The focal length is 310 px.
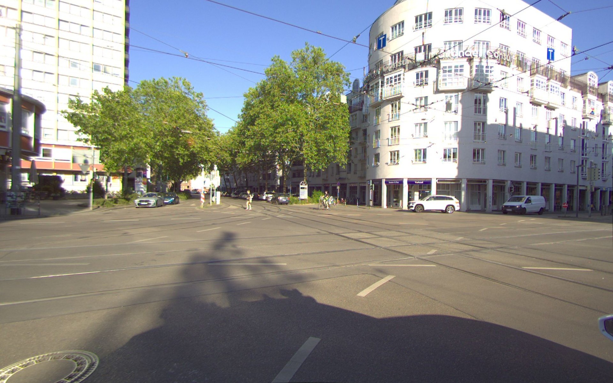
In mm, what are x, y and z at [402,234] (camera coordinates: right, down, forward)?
(3307, 1371, 11127)

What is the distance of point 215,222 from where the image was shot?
1356 centimetres

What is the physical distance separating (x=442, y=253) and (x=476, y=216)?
563 inches

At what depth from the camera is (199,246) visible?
8.07 meters

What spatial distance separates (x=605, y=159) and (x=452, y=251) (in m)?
58.4

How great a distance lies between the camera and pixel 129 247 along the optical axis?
770cm

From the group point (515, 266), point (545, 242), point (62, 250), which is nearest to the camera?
point (515, 266)

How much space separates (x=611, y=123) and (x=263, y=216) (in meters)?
60.2

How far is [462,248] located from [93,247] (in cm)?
936

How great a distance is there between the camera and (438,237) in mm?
10539

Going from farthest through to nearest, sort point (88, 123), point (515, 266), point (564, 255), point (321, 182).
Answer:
1. point (321, 182)
2. point (88, 123)
3. point (564, 255)
4. point (515, 266)

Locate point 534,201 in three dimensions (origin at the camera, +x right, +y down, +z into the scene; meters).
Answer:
(22.72, 0.75, 31.69)

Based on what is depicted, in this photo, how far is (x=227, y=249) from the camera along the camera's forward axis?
7942 millimetres

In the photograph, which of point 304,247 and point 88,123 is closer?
point 304,247

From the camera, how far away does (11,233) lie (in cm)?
968

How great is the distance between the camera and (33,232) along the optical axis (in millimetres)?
9797

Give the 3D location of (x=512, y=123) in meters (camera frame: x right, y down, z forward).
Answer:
(23.19, -7.67, 35.70)

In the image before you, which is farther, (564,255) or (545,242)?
(545,242)

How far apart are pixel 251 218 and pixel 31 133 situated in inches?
886

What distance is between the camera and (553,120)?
40138mm

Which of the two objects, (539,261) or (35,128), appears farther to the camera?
(35,128)

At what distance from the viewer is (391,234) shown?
1100 centimetres

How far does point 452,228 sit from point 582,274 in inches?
281
